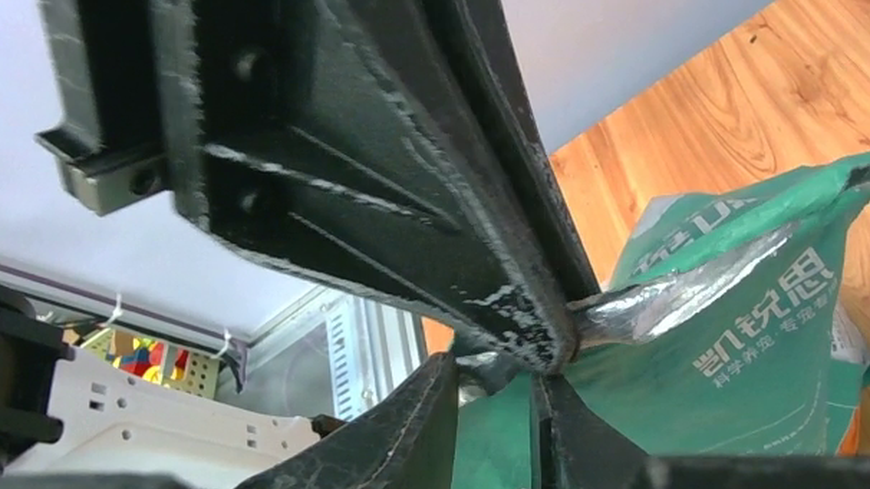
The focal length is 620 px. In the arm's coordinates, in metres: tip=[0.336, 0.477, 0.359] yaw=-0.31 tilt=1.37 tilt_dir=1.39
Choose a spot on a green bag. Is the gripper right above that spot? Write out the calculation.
Green bag: at (735, 385)
Spot straight below the gripper: (491, 369)
Offset right in the picture ≈ 0.050 m
Offset up in the picture ≈ -0.006 m
Picture right, in the arm's axes = (cos(yaw), sin(yaw)) = (cos(-0.31), sin(-0.31)) = (0.952, -0.305)
Picture up, in the arm's axes = (-sin(yaw), cos(yaw)) = (0.305, 0.952)
Move = offset right * picture right + offset up * picture up = 0.050 * (0.952, -0.305) + (-0.006) * (0.305, 0.952) = (0.046, -0.021) m
Goal = tip + move = (0.336, 0.477) + (0.046, -0.021) = (0.382, 0.456) m
Distance to move = sqrt(0.046^2 + (-0.021)^2) = 0.051 m
Lined up (within 0.02 m)? 0.051 >= 0.02, so no
